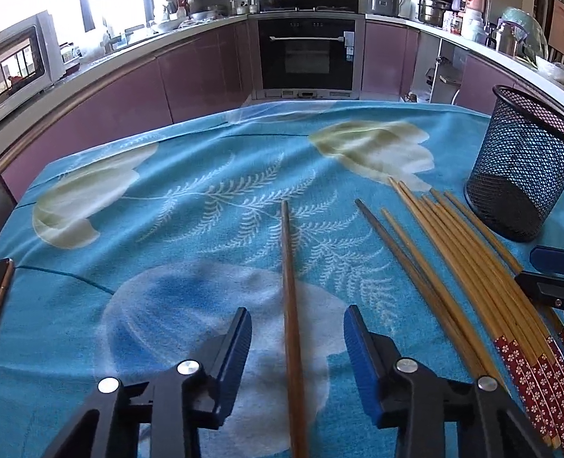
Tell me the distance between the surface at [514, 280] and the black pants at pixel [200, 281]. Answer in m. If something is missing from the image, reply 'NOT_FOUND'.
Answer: NOT_FOUND
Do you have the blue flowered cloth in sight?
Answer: Yes
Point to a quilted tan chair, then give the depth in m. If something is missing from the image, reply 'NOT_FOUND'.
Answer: NOT_FOUND
